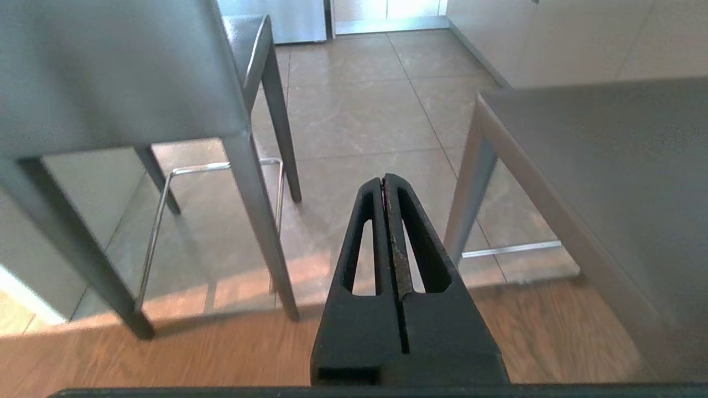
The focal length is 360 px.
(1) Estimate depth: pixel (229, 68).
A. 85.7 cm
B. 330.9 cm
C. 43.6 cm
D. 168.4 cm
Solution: C.
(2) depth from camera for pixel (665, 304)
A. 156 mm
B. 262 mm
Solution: B.
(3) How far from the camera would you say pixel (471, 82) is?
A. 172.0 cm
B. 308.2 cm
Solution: A.
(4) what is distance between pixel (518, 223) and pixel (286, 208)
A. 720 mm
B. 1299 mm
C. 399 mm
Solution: A.
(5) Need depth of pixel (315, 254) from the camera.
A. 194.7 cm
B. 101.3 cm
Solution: B.
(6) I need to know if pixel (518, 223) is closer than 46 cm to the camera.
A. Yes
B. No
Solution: B.
